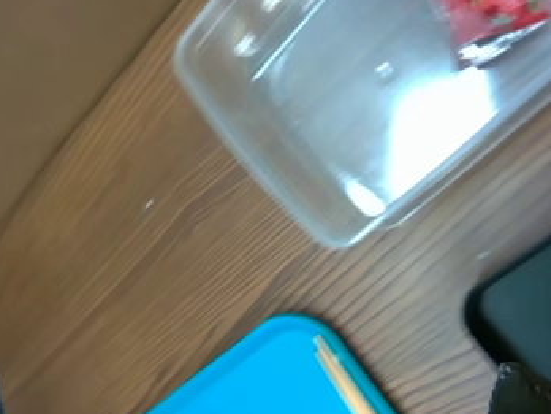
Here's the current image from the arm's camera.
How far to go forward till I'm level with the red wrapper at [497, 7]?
0.30 m or so.
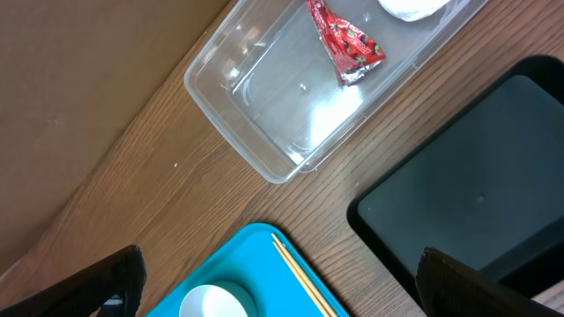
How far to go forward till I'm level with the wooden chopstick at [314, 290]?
0.21 m or so.
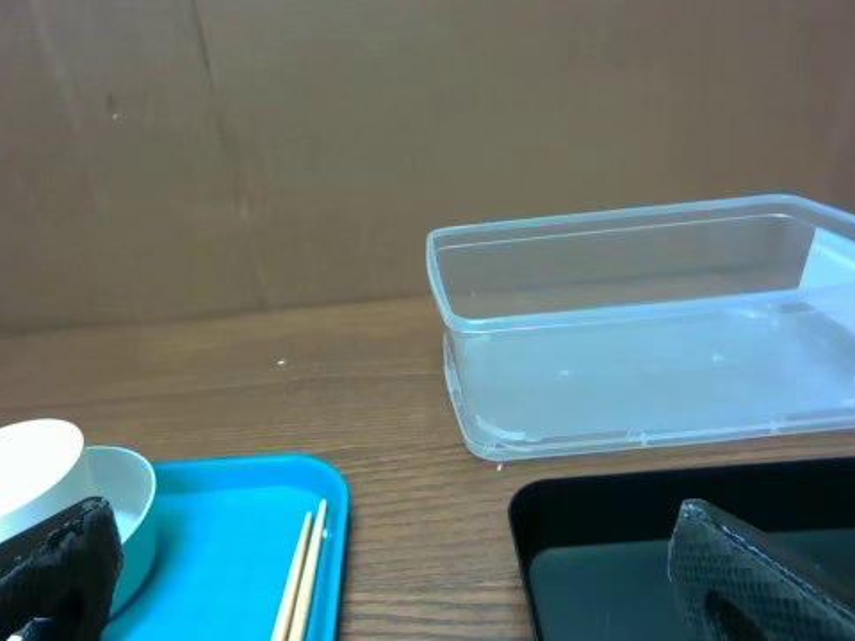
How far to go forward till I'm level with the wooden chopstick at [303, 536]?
0.18 m or so.
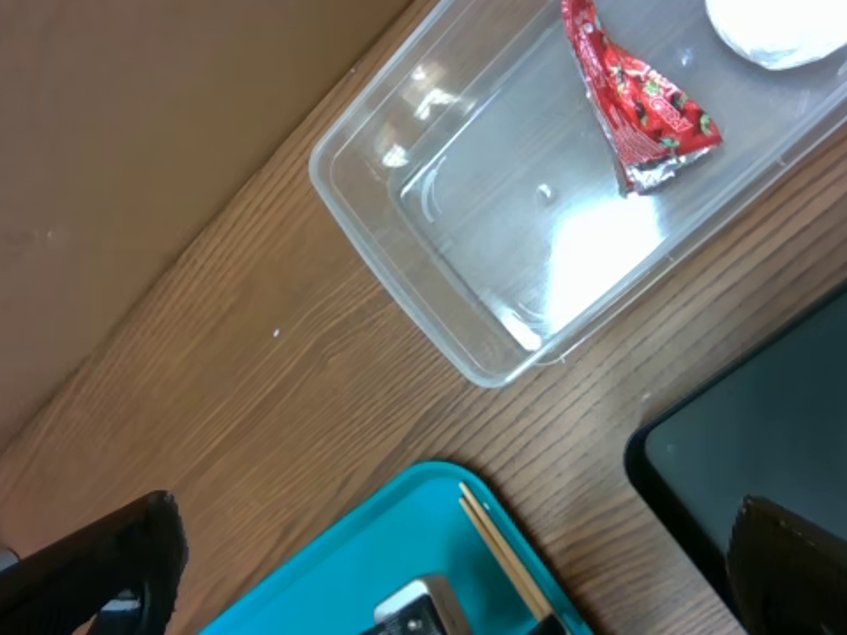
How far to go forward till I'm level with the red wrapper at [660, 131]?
0.30 m or so.
